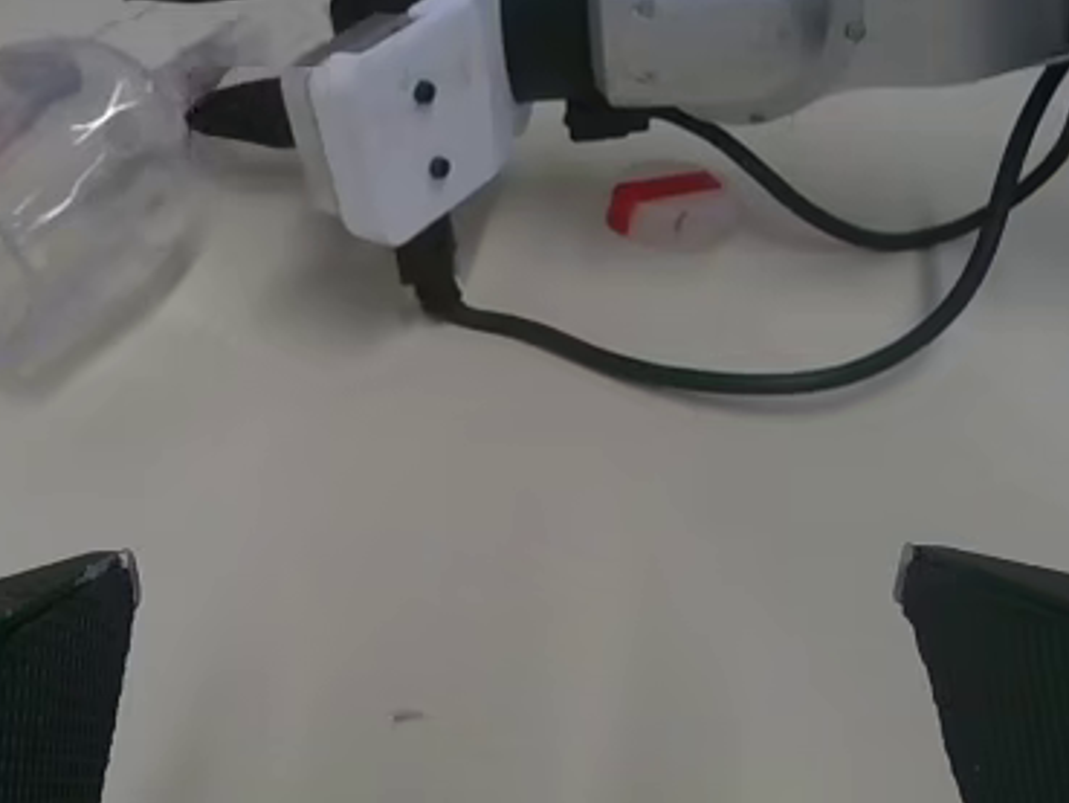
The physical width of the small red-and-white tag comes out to 2.4 centimetres.
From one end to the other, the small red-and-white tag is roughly 4.0 centimetres.
